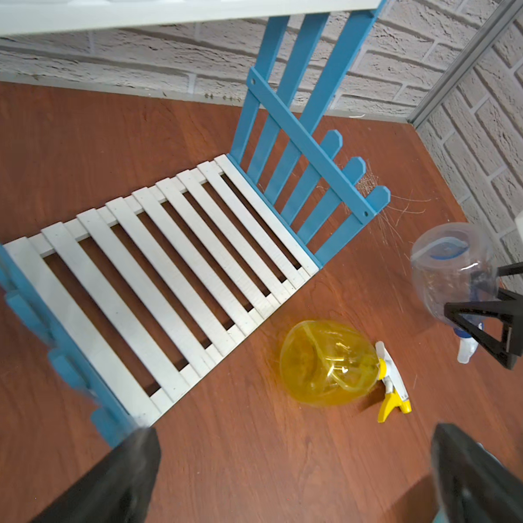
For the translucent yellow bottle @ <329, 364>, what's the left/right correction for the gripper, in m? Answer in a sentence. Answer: To line the gripper up with the translucent yellow bottle @ <329, 364>, it needs to move 0.032 m right.
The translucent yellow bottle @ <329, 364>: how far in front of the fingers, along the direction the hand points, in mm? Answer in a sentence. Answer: The axial distance from the jaws to the translucent yellow bottle @ <329, 364> is 164 mm.
